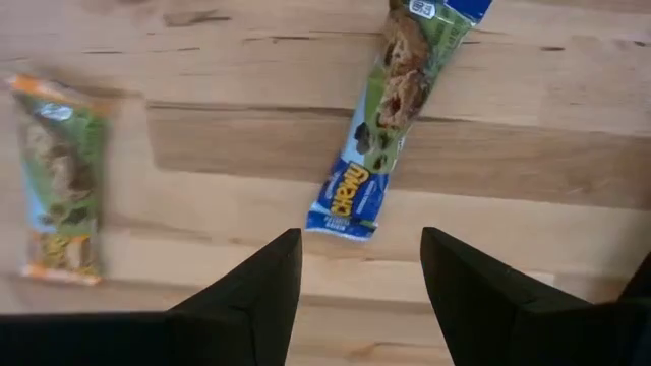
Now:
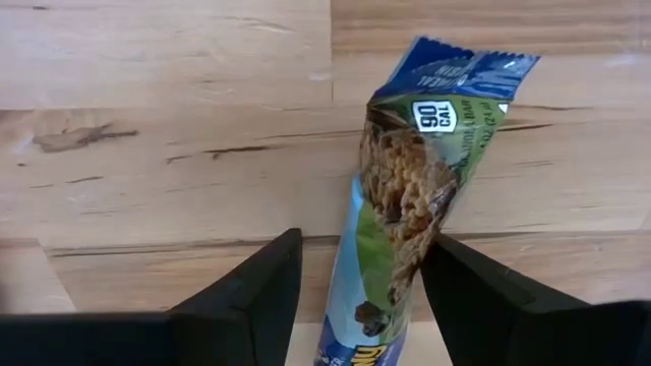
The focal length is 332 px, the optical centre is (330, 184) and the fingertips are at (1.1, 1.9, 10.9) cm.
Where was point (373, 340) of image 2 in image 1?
[361, 158]
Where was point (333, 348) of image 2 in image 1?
[336, 166]
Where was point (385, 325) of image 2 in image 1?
[370, 146]
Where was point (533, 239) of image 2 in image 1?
[470, 126]
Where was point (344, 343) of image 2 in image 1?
[343, 157]
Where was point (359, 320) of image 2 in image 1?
[356, 138]
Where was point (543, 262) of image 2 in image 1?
[477, 146]
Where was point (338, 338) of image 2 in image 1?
[341, 155]
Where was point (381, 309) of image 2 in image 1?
[371, 131]
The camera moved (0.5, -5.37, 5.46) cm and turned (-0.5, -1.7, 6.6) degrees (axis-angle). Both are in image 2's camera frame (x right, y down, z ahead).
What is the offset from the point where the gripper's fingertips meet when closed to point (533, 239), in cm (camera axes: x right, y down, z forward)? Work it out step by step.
Same point in image 1: (470, 126)
Lens distortion: small
With the camera's turn undone = (470, 126) rotated by (0.5, 1.7, -6.6) degrees = (474, 106)
Shift in y = 106 - 239 = -133 px
Pixels from centre = 106 - 184 = -78 px
Depth = (focal length * move down - pixels from centre * move ahead) / shift = (332 * (-5.37) - (-78) * 5.46) / (-133) = (-1782.84 - (-425.88)) / (-133) = -1356.96 / (-133) = 10.2 cm
Right of the camera = (x - centre x) * depth / focal length = (533 - 330) * 10.2 / 332 = 6.2 cm
Down from the camera = (y - centre y) * depth / focal length = (239 - 184) * 10.2 / 332 = 1.7 cm
From the fingertips = (right, down, depth) - fingertips = (6.2, 1.7, 10.2) - (1.1, 1.9, 10.9) = (5.1, -0.2, -0.7) cm
Would closing now pinch that exact spot? no
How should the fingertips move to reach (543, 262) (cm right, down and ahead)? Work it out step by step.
Same point in image 1: (477, 146)
Lens distortion: small
With the camera's turn undone = (477, 146) rotated by (0.5, 1.7, -6.6) degrees = (483, 125)
Shift in y = 125 - 262 = -137 px
Pixels from centre = 125 - 184 = -59 px
Depth = (focal length * move down - pixels from centre * move ahead) / shift = (332 * (-5.37) - (-59) * 5.46) / (-137) = (-1782.84 - (-322.14)) / (-137) = -1460.7 / (-137) = 10.7 cm
Right of the camera = (x - centre x) * depth / focal length = (543 - 330) * 10.7 / 332 = 6.9 cm
Down from the camera = (y - centre y) * depth / focal length = (262 - 184) * 10.7 / 332 = 2.5 cm
From the fingertips = (right, down, depth) - fingertips = (6.9, 2.5, 10.7) - (1.1, 1.9, 10.9) = (5.8, 0.6, -0.2) cm
Would closing now pinch that exact spot? no
